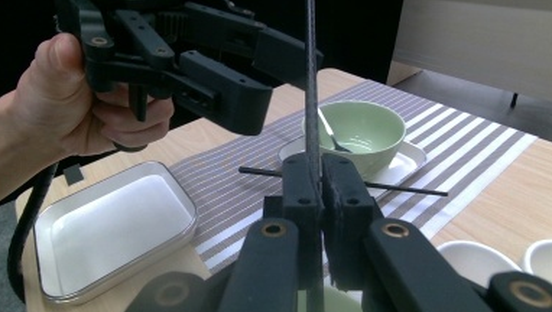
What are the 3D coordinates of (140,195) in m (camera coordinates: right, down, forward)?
(-0.169, 0.050, 0.398)

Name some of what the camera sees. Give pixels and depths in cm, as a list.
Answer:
- spoon (330, 133): 40.2 cm

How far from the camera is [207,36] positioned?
0.189 meters

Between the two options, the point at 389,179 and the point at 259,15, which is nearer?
the point at 389,179

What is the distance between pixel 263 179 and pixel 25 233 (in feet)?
0.801

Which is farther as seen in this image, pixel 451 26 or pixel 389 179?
pixel 451 26

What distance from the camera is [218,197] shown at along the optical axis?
39.0 centimetres

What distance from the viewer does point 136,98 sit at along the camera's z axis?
15.8cm

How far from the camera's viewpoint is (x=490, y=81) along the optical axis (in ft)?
4.780

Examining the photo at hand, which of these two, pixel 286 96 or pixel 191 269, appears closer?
pixel 191 269

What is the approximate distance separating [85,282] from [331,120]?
0.330 meters

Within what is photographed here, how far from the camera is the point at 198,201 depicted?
38.7 cm

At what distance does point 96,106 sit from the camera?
7.97 inches

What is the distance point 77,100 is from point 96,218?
233mm

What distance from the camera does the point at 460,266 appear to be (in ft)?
0.761

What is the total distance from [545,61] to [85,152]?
1.657 meters

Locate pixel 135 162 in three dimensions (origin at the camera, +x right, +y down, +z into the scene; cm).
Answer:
(-20.8, 1.0, 47.1)

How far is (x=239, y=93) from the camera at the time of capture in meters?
0.130
